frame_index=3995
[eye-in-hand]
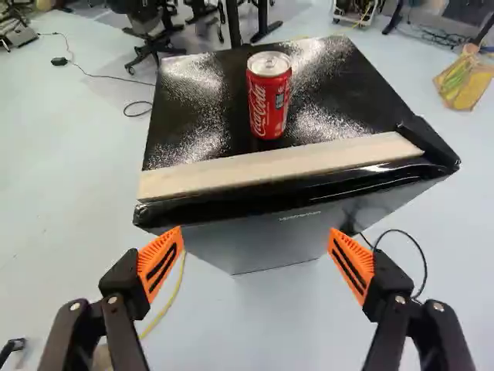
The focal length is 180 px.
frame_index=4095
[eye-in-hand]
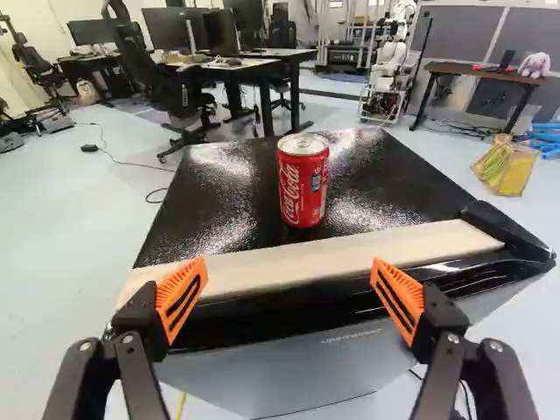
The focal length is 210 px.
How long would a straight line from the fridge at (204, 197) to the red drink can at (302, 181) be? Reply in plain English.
The straight-line distance between the fridge at (204, 197) and the red drink can at (302, 181) is 7.3 inches.
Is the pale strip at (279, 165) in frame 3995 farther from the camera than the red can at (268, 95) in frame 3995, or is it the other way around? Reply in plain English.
For the pale strip at (279, 165) in frame 3995 versus the red can at (268, 95) in frame 3995, the deeper object is the pale strip.
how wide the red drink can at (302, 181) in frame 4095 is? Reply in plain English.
In reality, the red drink can at (302, 181) in frame 4095 is 2.2 inches wide.
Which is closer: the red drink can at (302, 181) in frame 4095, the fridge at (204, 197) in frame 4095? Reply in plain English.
Comparing the red drink can at (302, 181) in frame 4095 and the fridge at (204, 197) in frame 4095, the smaller distance from the camera belongs to the red drink can.
